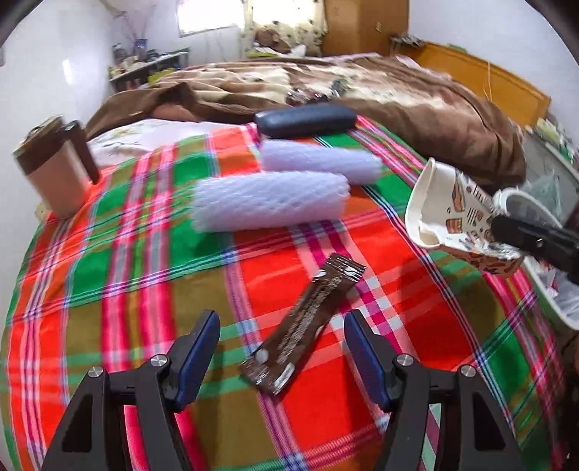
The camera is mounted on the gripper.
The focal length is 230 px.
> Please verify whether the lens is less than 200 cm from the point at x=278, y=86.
Yes.
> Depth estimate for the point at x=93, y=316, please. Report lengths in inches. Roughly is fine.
5
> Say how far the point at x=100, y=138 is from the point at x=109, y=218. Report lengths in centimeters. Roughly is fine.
50
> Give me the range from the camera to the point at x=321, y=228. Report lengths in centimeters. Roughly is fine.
18
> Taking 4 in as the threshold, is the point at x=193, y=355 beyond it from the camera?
No.
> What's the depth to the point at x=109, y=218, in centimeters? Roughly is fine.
19
